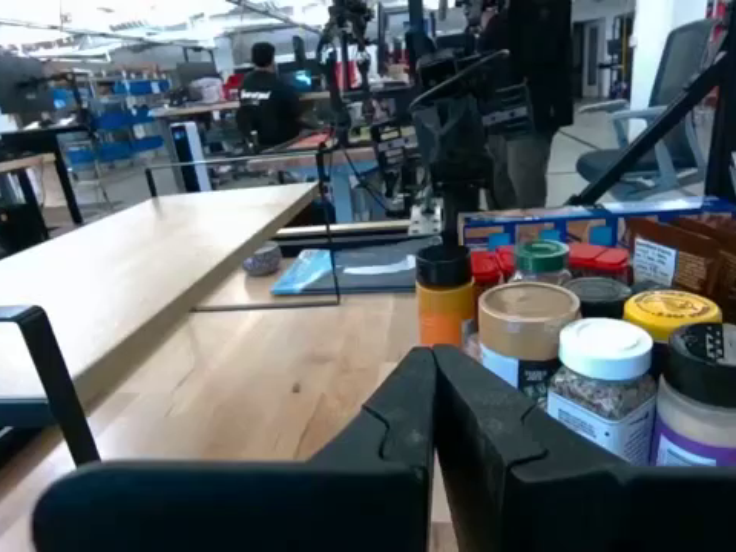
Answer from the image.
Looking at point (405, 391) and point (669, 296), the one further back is point (669, 296).
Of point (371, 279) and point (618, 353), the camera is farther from point (371, 279).
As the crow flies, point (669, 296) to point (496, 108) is 34.0 centimeters.
